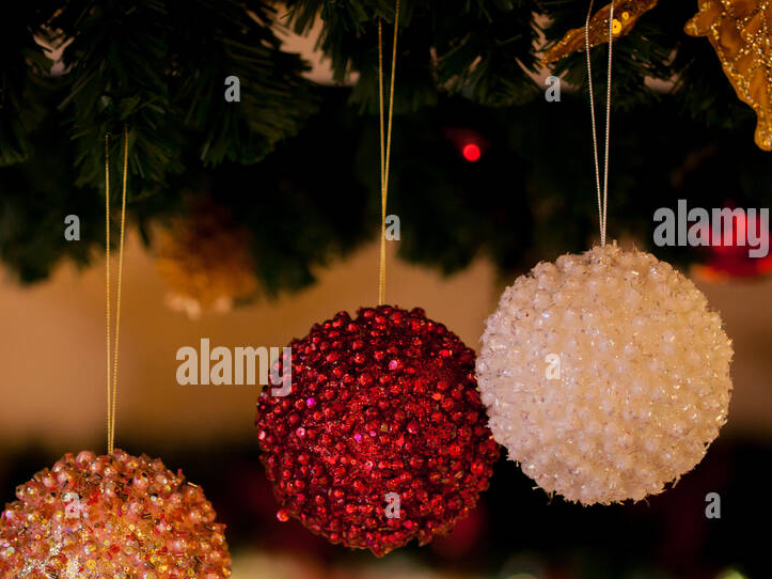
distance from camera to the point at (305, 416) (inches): 21.2
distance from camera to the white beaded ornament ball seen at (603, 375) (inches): 19.2
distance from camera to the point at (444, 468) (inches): 20.8
